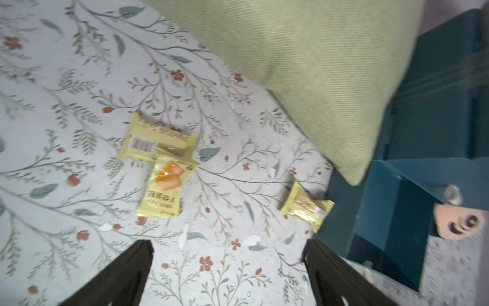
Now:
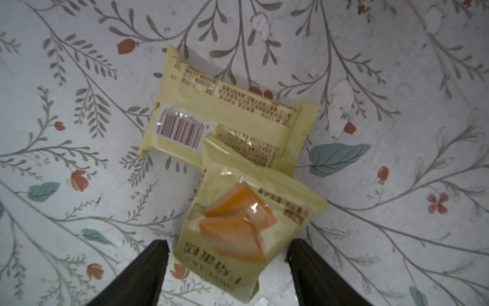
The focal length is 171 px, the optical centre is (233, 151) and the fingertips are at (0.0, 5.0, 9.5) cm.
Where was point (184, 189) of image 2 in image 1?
[142, 176]
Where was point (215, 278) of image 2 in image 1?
[162, 205]
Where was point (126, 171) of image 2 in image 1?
[107, 170]
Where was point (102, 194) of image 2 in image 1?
[90, 186]
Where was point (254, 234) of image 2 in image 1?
[176, 177]
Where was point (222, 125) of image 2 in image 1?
[160, 142]
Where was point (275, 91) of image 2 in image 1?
[182, 129]
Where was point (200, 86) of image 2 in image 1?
[150, 128]
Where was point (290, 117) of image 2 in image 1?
[187, 138]
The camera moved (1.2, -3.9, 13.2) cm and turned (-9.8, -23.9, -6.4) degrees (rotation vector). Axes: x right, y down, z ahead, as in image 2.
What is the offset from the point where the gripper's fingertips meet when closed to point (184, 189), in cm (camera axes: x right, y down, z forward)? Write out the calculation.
In image 1: (142, 176)
Lens distortion: small
Without the rotation = (142, 176) rotated by (9.8, 23.9, 6.4) degrees = (221, 140)
Disparity in y = 140 - 189 = -49 px
Pixels from centre = 140 - 151 = -11 px
Depth = (focal length × move down - pixels from centre × move ahead) / disparity = (171 × (-3.9) - (-11) × 13.2) / (-49) = (-666.9 - (-145.2)) / (-49) = -521.7 / (-49) = 10.6 cm
Right of the camera ≈ -3.0 cm
Down from the camera ≈ 2.2 cm
From the fingertips = (right, down, depth) - fingertips = (-3.0, 2.2, 10.6) - (0.0, 5.0, 9.5) = (-3.0, -2.8, 1.1) cm
Is that point where the fingertips would close? no
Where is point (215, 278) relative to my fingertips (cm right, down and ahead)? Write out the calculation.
In image 1: (162, 205)
Lens distortion: small
Without the rotation = (162, 205) rotated by (9.8, 23.9, 6.4) degrees = (235, 167)
Disparity in y = 167 - 278 = -111 px
Pixels from centre = 167 - 151 = 16 px
Depth = (focal length × move down - pixels from centre × move ahead) / disparity = (171 × (-3.9) - 16 × 13.2) / (-111) = (-666.9 - 211.2) / (-111) = -878.1 / (-111) = 7.9 cm
Right of the camera ≈ -0.8 cm
Down from the camera ≈ 5.5 cm
From the fingertips = (right, down, depth) - fingertips = (-0.8, 5.5, 7.9) - (0.0, 5.0, 9.5) = (-0.8, 0.5, -1.6) cm
Is that point where the fingertips would close? yes
